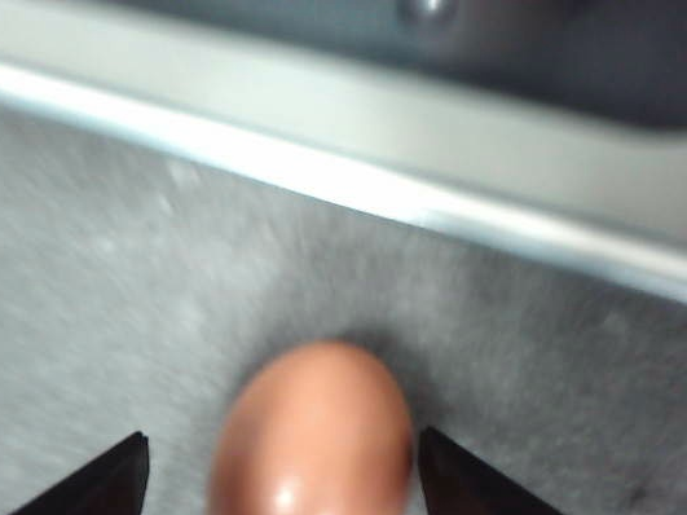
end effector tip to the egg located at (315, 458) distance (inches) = 0.4
